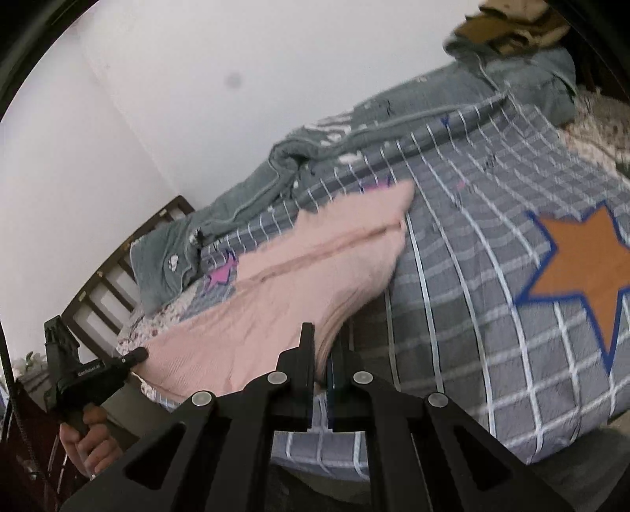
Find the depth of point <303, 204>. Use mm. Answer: I'd say 621 mm.
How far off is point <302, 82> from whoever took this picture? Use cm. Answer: 75.0 cm or so.
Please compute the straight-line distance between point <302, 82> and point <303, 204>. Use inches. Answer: About 22.8 in.
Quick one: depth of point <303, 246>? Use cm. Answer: Approximately 44.9 cm.
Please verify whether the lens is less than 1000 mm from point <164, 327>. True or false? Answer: True.
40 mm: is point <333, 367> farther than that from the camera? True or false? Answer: True.
